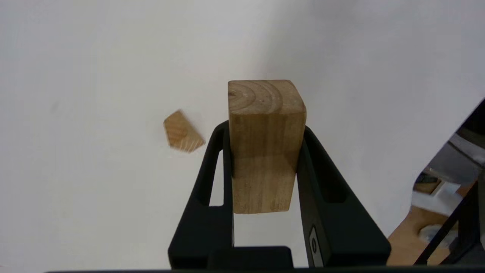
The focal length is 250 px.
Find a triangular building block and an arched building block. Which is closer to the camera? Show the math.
Triangular building block: pixel (182, 132), depth: about 25.9 cm
Arched building block: pixel (265, 144), depth: about 9.9 cm
Compare the depths: 9.9 < 25.9
Answer: arched building block
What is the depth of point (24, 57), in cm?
25.4
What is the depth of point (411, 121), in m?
0.25
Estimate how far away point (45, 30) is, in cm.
24.0
